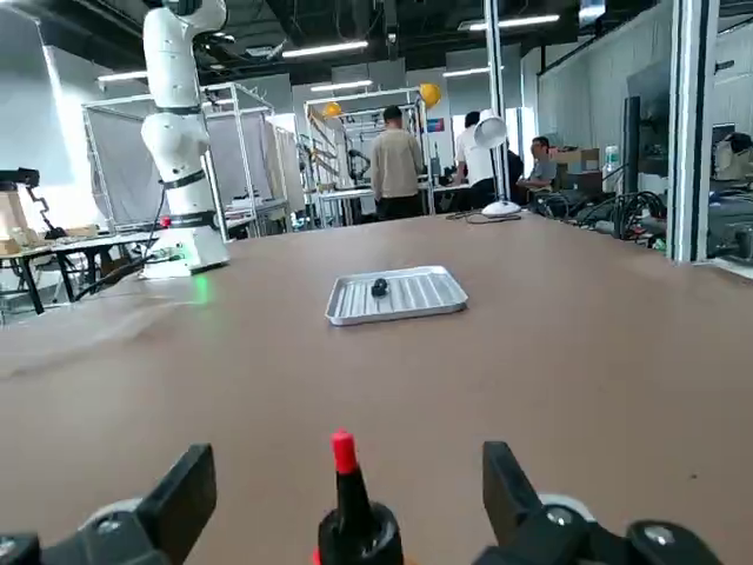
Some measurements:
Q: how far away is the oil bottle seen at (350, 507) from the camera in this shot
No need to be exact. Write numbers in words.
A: One hundred twenty millimetres
